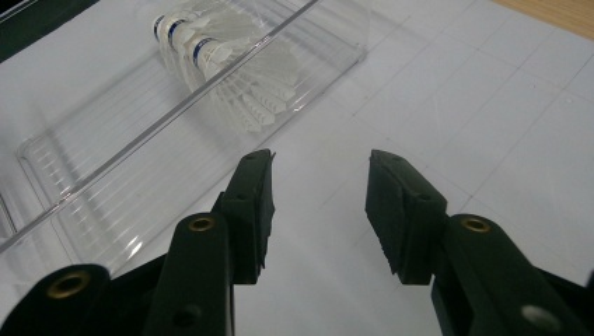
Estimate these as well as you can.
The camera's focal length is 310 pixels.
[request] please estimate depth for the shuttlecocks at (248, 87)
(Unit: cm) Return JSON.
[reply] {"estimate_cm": 23.3}
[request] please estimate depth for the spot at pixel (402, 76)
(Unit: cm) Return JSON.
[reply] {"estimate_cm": 22.3}
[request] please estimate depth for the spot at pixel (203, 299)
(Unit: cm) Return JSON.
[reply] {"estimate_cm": 5.2}
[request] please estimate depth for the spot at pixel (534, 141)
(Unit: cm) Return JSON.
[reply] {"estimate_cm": 18.6}
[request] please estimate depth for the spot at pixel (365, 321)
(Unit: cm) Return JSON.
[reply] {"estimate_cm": 15.8}
